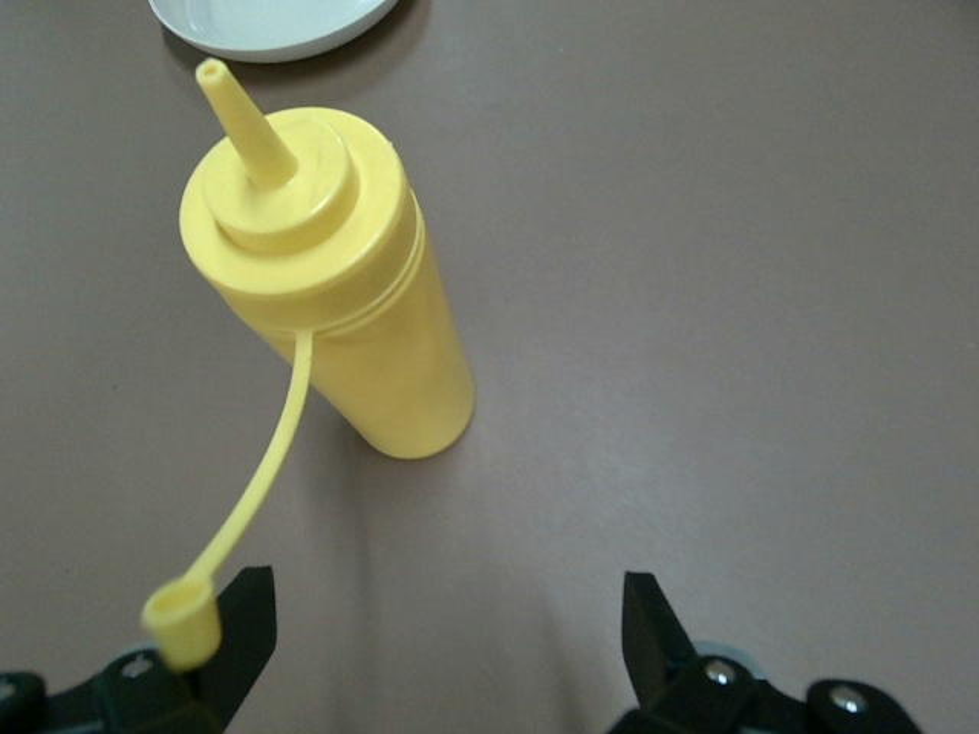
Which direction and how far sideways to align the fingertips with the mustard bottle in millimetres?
35 to the left

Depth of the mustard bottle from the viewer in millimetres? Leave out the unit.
143

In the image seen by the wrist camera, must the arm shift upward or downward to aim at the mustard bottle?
up

